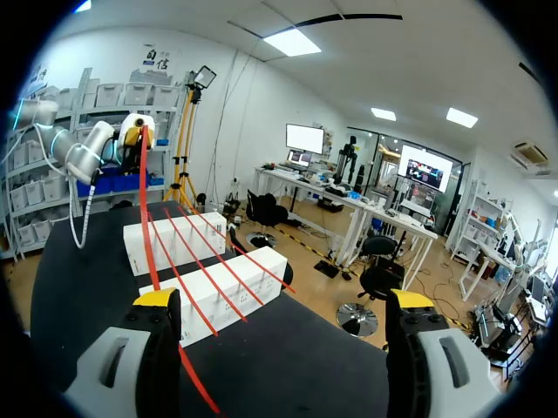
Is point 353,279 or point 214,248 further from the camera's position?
point 353,279

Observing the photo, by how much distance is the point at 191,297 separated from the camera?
0.215 meters

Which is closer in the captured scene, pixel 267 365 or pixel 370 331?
pixel 267 365

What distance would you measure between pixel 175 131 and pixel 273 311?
1982 mm

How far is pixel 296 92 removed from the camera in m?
3.291

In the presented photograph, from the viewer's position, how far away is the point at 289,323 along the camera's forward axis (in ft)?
1.076

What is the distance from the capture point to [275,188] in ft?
10.995

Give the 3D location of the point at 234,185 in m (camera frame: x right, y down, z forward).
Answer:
(-0.834, -0.483, 3.058)

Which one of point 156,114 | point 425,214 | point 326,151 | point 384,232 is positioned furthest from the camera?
point 326,151

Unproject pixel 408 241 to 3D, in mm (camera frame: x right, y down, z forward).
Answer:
(2533, 579, 3084)

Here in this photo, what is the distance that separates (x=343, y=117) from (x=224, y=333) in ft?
20.426

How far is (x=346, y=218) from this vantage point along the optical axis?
369.6 centimetres

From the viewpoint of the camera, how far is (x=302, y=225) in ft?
9.330

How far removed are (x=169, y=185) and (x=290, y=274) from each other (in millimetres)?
1656

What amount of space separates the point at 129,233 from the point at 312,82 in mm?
4074

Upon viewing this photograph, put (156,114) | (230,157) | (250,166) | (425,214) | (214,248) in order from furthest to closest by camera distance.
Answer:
(250,166) > (230,157) > (425,214) > (156,114) > (214,248)

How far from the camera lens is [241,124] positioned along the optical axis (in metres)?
2.707

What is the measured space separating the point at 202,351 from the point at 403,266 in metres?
2.470

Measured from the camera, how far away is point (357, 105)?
3.819m

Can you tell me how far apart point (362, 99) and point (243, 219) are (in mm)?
3633

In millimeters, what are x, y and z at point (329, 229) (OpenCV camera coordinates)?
(754, 270, 2982)

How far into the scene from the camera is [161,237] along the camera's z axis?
0.350 meters

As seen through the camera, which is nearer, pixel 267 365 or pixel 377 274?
pixel 267 365
